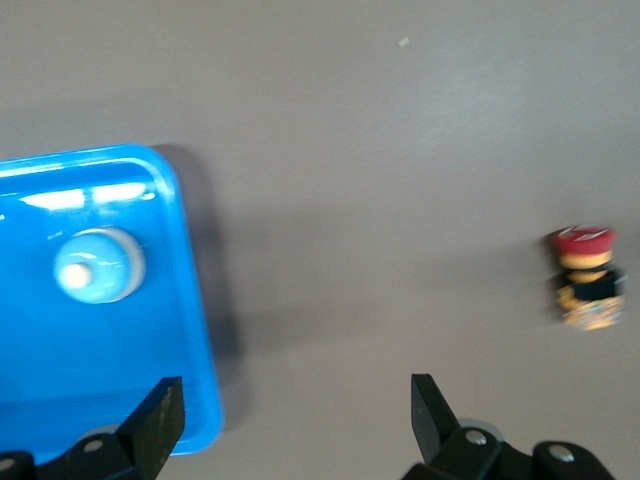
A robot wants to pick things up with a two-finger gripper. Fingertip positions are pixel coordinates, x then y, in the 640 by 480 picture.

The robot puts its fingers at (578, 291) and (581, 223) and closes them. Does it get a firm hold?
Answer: No

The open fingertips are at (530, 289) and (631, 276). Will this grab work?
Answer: Yes

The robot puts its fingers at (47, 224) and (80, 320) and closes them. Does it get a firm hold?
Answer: No

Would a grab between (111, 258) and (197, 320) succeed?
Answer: No

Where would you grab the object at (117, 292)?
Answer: [[80, 216], [127, 309]]

